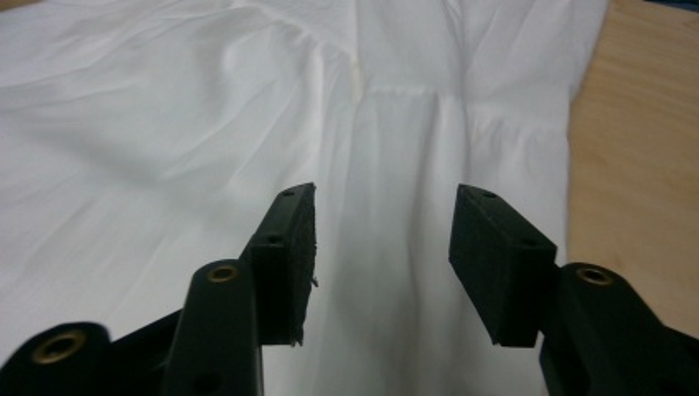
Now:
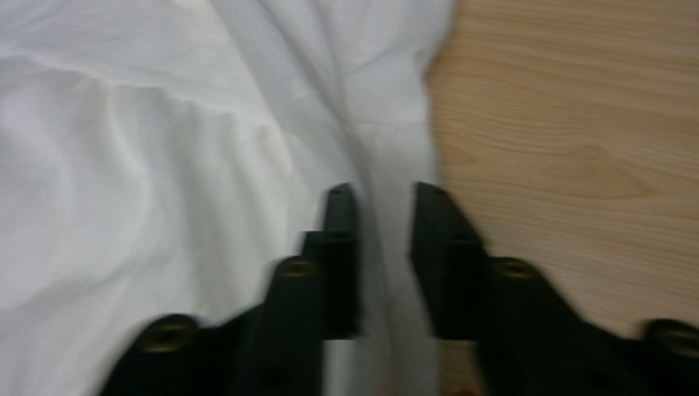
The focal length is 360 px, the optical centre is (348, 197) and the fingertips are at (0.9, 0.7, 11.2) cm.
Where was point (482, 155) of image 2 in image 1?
[613, 160]
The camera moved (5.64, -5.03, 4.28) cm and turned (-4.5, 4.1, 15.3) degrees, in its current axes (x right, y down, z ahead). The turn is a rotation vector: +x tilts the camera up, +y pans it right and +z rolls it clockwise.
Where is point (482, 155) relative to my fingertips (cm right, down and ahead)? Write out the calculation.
In image 1: (613, 160)
Lens distortion: small
Corrected for the turn = (613, 160) rotated by (4.5, -4.1, -15.3) degrees = (558, 70)
Parallax in y = 70 - 155 = -85 px
Pixels from centre = 70 - 197 = -127 px
Depth = (focal length * move down - pixels from centre * move ahead) / parallax = (360 * (-5.03) - (-127) * 4.28) / (-85) = (-1810.8 - (-543.56)) / (-85) = -1267.24 / (-85) = 14.9 cm
Right of the camera = (x - centre x) * depth / focal length = (482 - 348) * 14.9 / 360 = 5.5 cm
Down from the camera = (y - centre y) * depth / focal length = (155 - 197) * 14.9 / 360 = -1.7 cm
From the fingertips = (right, down, depth) - fingertips = (5.5, -1.7, 14.9) - (0.9, 0.7, 11.2) = (4.6, -2.4, 3.7) cm
Is that point where the fingertips would close? no
